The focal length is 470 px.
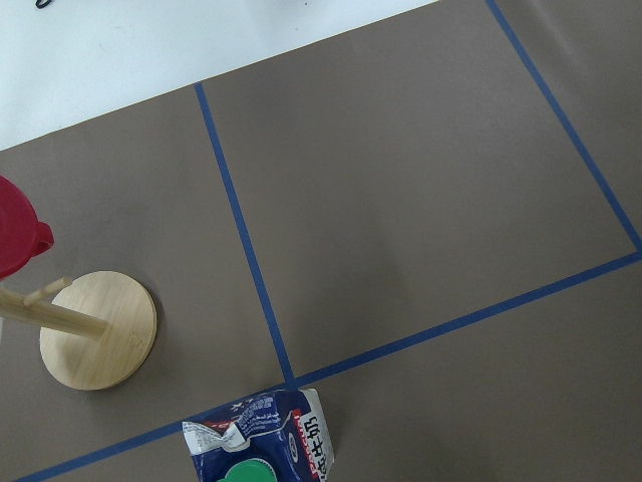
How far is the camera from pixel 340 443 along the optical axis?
46.2 centimetres

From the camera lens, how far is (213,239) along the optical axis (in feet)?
1.764

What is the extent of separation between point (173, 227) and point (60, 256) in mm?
136

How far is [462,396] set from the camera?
46.7cm

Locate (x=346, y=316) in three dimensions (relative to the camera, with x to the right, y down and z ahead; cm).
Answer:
(2.7, 7.8, 50.0)

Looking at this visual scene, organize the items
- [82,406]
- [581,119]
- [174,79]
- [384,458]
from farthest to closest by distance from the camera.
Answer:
[174,79] > [581,119] > [82,406] > [384,458]

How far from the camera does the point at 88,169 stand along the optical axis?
0.578 meters

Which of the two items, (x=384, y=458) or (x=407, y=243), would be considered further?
(x=407, y=243)

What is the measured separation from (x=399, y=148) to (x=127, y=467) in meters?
0.454

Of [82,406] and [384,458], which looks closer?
[384,458]

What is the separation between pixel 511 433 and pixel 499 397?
0.035 metres

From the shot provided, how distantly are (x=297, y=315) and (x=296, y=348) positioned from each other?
1.38 inches

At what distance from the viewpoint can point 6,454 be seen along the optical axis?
48.2 centimetres

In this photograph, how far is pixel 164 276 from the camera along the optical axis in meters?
0.528

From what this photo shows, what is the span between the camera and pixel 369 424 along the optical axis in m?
0.466

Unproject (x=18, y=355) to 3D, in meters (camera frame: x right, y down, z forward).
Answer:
(-0.334, 0.124, 0.513)

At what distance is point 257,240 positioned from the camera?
0.533m

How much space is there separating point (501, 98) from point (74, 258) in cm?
54.1

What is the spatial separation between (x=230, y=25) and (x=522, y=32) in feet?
1.436

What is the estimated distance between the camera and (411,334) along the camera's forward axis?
1.605 ft

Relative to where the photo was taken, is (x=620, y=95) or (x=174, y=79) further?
(x=174, y=79)

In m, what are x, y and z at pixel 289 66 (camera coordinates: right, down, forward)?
(-0.041, -0.228, 0.602)

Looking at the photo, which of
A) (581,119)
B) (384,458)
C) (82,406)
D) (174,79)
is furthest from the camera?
(174,79)
